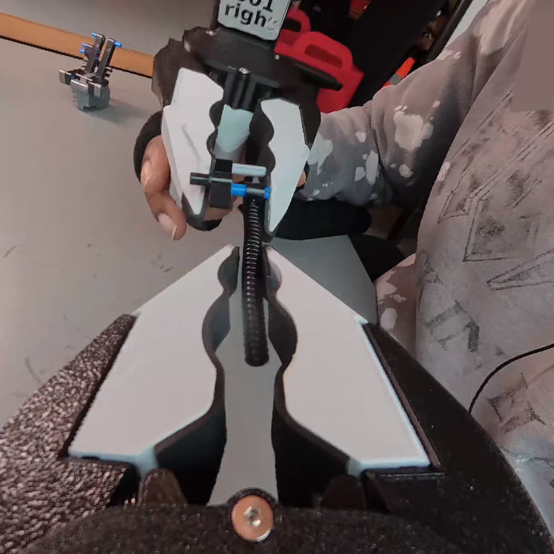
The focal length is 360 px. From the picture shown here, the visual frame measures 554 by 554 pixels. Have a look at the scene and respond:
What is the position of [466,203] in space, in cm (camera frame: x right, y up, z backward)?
(13.4, 5.1, -27.1)

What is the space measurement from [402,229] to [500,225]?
590mm

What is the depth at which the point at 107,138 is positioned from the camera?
0.415 metres

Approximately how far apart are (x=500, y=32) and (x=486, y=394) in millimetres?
273

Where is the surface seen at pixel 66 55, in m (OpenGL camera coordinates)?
(-0.346, 0.359, -0.570)

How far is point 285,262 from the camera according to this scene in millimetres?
121

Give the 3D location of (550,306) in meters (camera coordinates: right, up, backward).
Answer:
(0.147, -0.017, -0.207)

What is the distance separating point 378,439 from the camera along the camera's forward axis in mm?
67

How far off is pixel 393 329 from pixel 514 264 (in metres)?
0.110

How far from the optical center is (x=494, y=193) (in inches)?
9.89

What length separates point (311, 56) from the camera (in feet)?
3.354

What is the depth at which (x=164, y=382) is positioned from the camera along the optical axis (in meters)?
0.075

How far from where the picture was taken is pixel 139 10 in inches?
32.80

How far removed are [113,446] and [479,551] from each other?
0.060m

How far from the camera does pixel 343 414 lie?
72 mm

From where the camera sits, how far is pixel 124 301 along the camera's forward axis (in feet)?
0.830

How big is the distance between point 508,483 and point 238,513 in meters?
0.045
